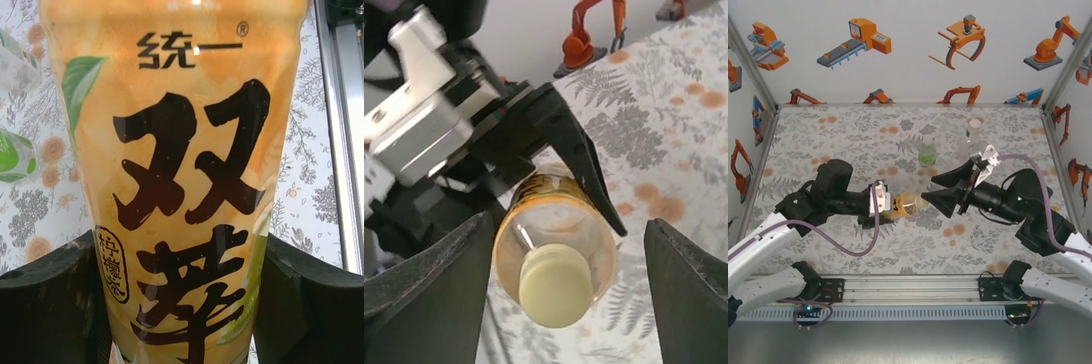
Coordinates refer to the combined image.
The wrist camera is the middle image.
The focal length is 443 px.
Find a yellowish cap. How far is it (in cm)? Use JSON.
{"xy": [554, 286], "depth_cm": 17.5}
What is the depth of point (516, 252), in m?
0.209
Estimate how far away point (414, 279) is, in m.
0.090
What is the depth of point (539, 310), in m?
0.175
